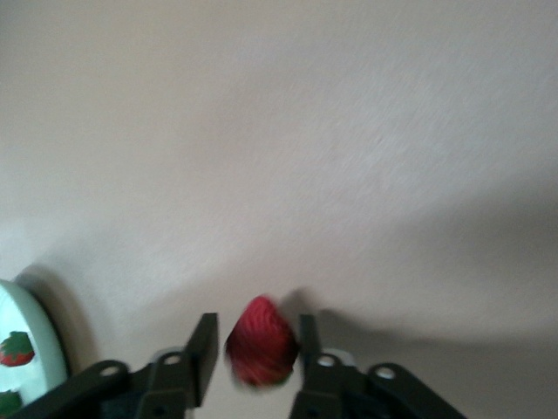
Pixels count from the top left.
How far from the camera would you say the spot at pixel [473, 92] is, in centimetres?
About 12.8 centimetres.
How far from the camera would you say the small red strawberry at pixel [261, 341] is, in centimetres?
About 14.3 centimetres.
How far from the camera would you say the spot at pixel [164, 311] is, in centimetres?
About 23.8 centimetres.
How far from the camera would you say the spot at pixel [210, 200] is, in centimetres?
About 20.6 centimetres.
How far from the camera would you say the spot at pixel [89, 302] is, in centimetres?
About 29.2 centimetres.
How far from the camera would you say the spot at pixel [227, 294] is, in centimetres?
About 20.5 centimetres.
